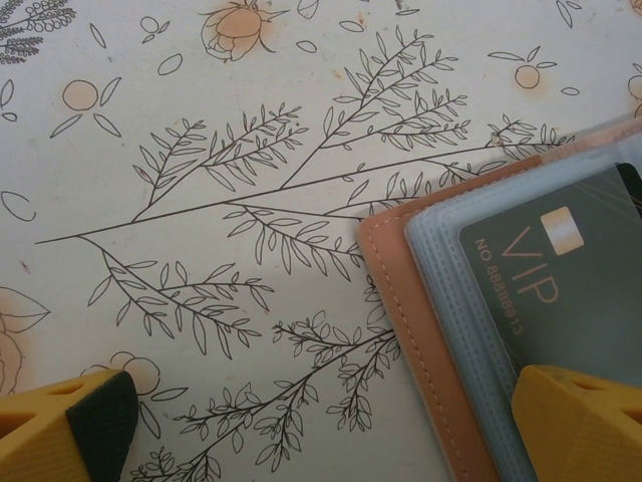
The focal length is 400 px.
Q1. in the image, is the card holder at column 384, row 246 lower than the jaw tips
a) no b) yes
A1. a)

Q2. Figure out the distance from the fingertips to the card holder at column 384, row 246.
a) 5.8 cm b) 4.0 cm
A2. b)

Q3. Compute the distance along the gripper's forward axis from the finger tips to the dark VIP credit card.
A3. 1.9 cm

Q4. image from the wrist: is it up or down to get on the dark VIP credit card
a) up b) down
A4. a)

